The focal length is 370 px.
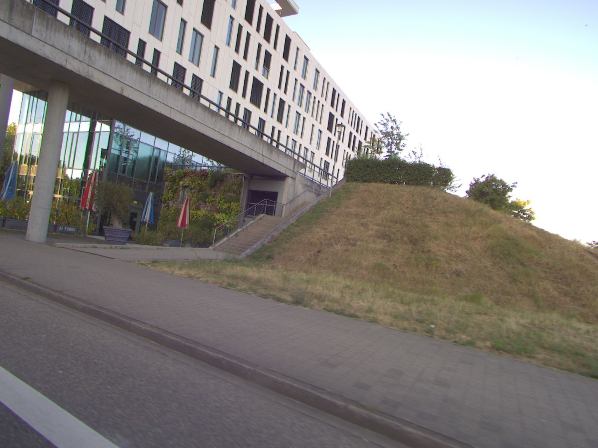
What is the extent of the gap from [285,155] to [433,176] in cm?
911

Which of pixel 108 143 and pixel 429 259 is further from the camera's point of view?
pixel 108 143

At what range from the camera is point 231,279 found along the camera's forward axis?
9736mm

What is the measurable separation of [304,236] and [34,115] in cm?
2767

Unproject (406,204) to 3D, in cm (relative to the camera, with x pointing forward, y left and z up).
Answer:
(2031, -583, 104)

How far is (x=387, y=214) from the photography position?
757 inches

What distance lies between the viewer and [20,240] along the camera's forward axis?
12803mm

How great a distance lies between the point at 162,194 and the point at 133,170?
4125 millimetres

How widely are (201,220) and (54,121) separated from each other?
14.7m

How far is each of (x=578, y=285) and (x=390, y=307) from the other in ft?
30.2

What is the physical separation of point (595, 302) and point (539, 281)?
170cm

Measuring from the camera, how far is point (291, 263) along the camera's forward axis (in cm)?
1500

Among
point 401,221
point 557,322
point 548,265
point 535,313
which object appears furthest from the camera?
point 401,221

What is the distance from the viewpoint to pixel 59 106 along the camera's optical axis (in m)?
12.8

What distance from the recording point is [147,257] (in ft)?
39.9

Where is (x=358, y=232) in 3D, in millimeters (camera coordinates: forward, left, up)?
(17664, -2835, -366)

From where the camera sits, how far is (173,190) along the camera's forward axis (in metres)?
28.8

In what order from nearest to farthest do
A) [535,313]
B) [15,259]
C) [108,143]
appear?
1. [15,259]
2. [535,313]
3. [108,143]

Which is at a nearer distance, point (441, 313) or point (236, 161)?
point (441, 313)

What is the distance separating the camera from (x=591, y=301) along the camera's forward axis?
12.2 meters

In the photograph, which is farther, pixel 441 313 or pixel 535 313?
pixel 535 313

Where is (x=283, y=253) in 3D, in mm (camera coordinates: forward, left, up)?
(15804, 652, -1221)

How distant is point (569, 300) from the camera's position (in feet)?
40.3
